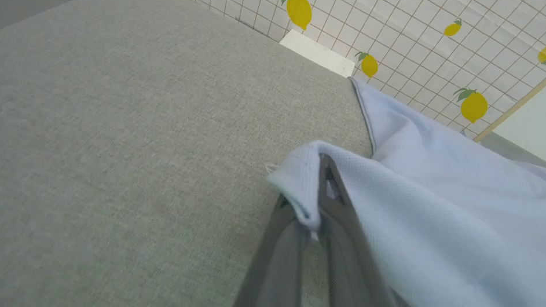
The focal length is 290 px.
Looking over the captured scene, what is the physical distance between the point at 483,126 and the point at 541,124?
342mm

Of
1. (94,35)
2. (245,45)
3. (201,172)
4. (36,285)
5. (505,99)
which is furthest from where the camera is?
(505,99)

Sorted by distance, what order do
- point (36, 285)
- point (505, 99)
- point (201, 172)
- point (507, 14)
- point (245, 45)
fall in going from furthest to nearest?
point (505, 99) > point (507, 14) > point (245, 45) > point (201, 172) > point (36, 285)

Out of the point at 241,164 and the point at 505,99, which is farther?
the point at 505,99

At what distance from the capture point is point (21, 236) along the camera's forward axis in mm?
155

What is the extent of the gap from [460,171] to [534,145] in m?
1.090

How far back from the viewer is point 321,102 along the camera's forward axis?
0.291 m

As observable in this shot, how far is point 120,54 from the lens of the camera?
25.6 cm

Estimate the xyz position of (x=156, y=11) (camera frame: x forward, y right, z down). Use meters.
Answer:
(0.319, -0.129, -0.158)

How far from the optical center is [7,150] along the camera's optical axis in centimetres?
18.1

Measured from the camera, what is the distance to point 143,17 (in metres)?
0.304

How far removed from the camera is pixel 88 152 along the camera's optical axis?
7.53 inches

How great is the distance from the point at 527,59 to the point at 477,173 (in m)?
0.644

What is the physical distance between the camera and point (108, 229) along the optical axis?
0.544ft

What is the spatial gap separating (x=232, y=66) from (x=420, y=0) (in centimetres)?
61.9

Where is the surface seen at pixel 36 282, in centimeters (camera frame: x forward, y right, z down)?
(14.4, -11.4, 6.2)

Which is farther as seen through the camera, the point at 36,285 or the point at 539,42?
the point at 539,42

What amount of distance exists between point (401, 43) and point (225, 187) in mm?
735

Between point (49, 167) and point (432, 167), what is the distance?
289 millimetres

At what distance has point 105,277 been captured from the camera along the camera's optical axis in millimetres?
152

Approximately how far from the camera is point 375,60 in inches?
31.17

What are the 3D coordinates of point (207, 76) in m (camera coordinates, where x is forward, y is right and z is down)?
(0.265, -0.060, -0.071)

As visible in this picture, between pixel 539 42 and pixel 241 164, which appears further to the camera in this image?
pixel 539 42
